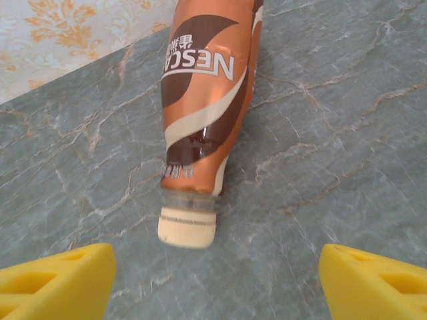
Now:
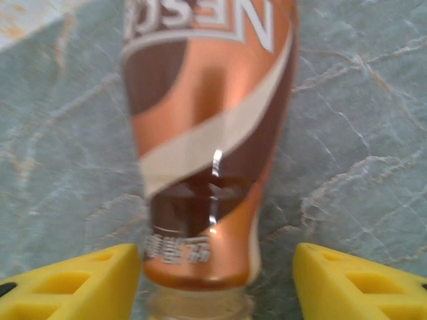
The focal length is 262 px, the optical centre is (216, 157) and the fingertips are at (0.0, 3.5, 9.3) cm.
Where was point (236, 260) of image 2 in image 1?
[207, 181]
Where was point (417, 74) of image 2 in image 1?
[334, 97]
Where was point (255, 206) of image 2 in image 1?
[222, 158]
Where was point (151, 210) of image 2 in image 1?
[167, 154]
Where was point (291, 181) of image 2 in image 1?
[253, 155]
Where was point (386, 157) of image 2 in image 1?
[308, 144]
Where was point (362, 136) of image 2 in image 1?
[297, 131]
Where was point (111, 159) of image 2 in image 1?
[147, 137]
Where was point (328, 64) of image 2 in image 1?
[284, 88]
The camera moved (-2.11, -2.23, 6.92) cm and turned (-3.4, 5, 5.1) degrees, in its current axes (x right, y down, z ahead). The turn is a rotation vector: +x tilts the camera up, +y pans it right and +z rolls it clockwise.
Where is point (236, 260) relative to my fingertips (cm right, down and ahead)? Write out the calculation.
Match in image 1: (207, 181)
Lens distortion: small
Corrected for the turn = (207, 181) rotated by (3.4, -5, -5.1) degrees = (186, 167)
Disparity in y = 167 − 260 = -93 px
Pixels from centre = 167 − 157 = 10 px
Depth = (focal length × move down − pixels from centre × move ahead) ÷ disparity = (262 × (-2.23) − 10 × 6.92) ÷ (-93) = (-584.26 − 69.2) ÷ (-93) = -653.46 ÷ (-93) = 7.0 cm
Right of the camera = (x − centre x) × depth ÷ focal length = (236 − 216) × 7.0 ÷ 262 = 0.5 cm
Down from the camera = (y − centre y) × depth ÷ focal length = (260 − 157) × 7.0 ÷ 262 = 2.8 cm
Offset = (right, down, depth) − fingertips = (0.5, 2.8, 7.0) − (0.0, 3.5, 9.3) = (0.5, -0.7, -2.3) cm
Would the fingertips close on that exact spot? maybe
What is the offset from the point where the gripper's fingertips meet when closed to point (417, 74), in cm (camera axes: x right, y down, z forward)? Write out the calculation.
Match in image 1: (334, 97)
Lens distortion: small
Corrected for the turn = (334, 97) rotated by (3.4, -5, -5.1) degrees = (303, 74)
Disparity in x = 303 − 417 = -114 px
Pixels from centre = 303 − 216 = 87 px
Depth = (focal length × move right − pixels from centre × move ahead) ÷ disparity = (262 × (-2.11) − 87 × 6.92) ÷ (-114) = (-552.82 − 602.04) ÷ (-114) = -1154.86 ÷ (-114) = 10.1 cm
Right of the camera = (x − centre x) × depth ÷ focal length = (417 − 216) × 10.1 ÷ 262 = 7.7 cm
Down from the camera = (y − centre y) × depth ÷ focal length = (74 − 157) × 10.1 ÷ 262 = -3.2 cm
Offset = (right, down, depth) − fingertips = (7.7, -3.2, 10.1) − (0.0, 3.5, 9.3) = (7.7, -6.7, 0.8) cm
Would the fingertips close on that exact spot? no
